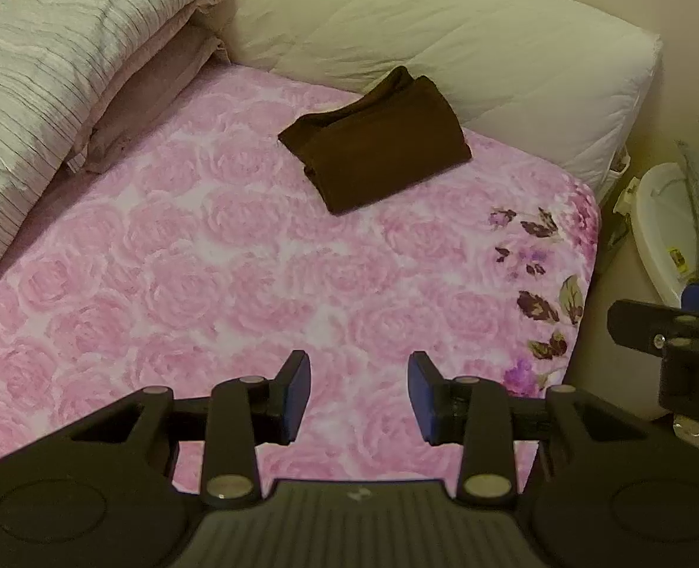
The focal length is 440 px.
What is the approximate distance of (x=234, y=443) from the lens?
7.7cm

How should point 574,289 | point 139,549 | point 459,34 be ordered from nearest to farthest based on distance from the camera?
point 139,549, point 574,289, point 459,34

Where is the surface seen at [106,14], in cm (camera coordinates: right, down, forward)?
(-43.3, -46.5, 58.8)

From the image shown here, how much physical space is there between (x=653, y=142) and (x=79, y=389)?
1156 mm

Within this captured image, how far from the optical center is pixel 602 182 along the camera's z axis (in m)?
0.756

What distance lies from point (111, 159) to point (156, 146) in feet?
0.305

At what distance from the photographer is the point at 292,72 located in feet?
2.781

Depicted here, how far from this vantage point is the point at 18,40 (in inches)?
23.51

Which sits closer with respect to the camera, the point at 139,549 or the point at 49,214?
the point at 139,549

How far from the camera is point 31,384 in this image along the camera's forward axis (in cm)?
50.6

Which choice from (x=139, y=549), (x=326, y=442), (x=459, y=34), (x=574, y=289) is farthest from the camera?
(x=459, y=34)

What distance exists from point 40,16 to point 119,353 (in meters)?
0.701

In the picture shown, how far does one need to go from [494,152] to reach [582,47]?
250mm

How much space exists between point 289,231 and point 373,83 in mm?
354

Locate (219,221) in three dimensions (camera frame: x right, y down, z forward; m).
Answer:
(-0.201, -0.094, 0.663)

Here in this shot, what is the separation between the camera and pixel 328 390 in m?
0.517

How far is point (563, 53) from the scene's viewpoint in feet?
1.981

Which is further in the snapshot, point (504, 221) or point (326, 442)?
point (504, 221)

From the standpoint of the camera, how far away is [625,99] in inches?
24.27

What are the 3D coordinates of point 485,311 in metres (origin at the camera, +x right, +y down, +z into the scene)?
(0.179, 0.038, 0.565)

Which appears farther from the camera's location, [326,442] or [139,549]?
[326,442]

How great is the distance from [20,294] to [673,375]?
790 millimetres

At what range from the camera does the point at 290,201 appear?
679 mm
